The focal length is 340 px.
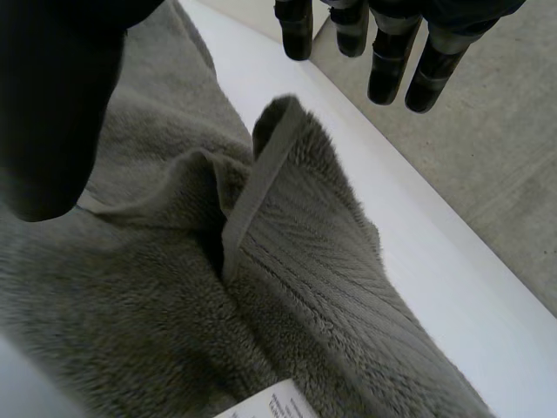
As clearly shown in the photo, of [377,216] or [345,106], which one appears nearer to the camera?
[377,216]

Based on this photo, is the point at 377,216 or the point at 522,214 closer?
the point at 377,216

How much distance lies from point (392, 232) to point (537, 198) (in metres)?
0.33

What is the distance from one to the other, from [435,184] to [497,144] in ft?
0.39

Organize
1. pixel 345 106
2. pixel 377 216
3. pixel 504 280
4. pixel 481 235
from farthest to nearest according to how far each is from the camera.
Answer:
pixel 345 106
pixel 481 235
pixel 504 280
pixel 377 216

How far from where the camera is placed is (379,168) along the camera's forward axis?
0.52 metres

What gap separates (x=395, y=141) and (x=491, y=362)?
1.609 feet

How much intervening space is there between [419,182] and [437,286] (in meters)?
0.31

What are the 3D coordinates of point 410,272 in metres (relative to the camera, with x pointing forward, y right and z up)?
(0.331, 0.131, -0.064)

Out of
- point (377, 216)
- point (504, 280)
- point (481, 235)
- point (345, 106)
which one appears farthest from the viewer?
point (345, 106)

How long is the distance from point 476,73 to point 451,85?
0.04m

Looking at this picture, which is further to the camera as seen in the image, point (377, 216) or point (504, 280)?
point (504, 280)

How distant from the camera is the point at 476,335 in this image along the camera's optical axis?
318mm

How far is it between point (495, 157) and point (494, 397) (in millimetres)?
438

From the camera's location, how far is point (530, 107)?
54.3 centimetres

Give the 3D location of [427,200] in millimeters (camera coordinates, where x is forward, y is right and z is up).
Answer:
(555, 247, 9)

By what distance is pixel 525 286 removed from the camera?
53.0 cm

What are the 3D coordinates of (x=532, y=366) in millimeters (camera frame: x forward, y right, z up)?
(340, 257, -160)

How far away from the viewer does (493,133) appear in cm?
57.9

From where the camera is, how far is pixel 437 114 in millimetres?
646

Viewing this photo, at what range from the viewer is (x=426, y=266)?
0.36 m

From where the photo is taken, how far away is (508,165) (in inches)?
22.11

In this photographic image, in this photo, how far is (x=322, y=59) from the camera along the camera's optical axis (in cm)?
85.1
